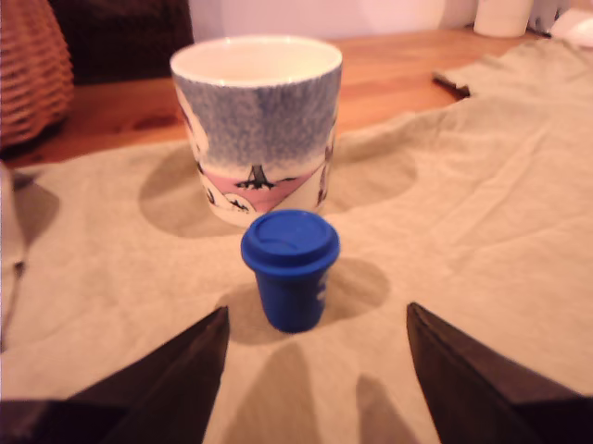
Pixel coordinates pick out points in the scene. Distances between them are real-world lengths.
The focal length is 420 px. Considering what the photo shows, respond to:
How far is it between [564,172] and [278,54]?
18.9 centimetres

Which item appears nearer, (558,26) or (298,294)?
(298,294)

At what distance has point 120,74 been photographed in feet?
1.394

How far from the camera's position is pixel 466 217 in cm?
22.4

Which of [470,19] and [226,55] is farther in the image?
[470,19]

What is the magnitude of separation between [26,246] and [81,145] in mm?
126

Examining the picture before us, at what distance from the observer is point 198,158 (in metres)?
0.209

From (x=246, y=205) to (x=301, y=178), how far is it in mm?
31

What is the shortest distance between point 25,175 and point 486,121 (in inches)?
12.33

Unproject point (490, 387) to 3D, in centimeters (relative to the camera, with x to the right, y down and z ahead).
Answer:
(3.6, 3.1, 7.9)

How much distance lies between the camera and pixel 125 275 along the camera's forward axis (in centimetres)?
18.8

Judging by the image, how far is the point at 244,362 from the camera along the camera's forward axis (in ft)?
0.496

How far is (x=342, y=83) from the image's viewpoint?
1.385ft

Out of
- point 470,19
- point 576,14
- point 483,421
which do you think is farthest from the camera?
point 470,19

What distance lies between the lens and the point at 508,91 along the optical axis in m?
0.375

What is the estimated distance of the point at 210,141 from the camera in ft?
0.630

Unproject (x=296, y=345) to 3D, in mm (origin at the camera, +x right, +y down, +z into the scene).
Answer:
(-1, 45, 157)
